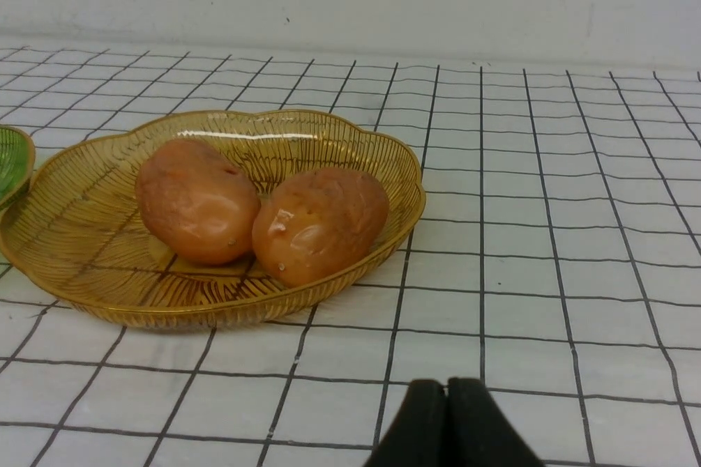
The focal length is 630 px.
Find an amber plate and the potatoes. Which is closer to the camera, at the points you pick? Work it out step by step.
Amber plate: pixel (70, 208), depth ≈ 41.8 cm
Potatoes: pixel (197, 200), depth ≈ 36.0 cm
Depths: 36.0 < 41.8
Answer: potatoes
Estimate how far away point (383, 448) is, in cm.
9.0
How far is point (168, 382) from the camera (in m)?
0.31
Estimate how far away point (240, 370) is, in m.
0.32
